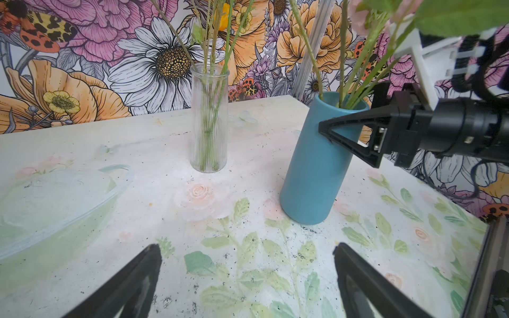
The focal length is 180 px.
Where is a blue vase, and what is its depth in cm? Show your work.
Location: (320, 159)
Opposite edges: (295, 149), (347, 167)
Size in the image = √((347 − 295)² + (167 − 149)²) = 55 px
Real size ≈ 8.2 cm
Distance = focal length × real size ÷ size in the image = 180 × 8.2 ÷ 55 = 26.8 cm
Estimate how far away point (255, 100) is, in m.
0.733
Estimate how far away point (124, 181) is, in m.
0.353
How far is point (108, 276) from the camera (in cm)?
24.0
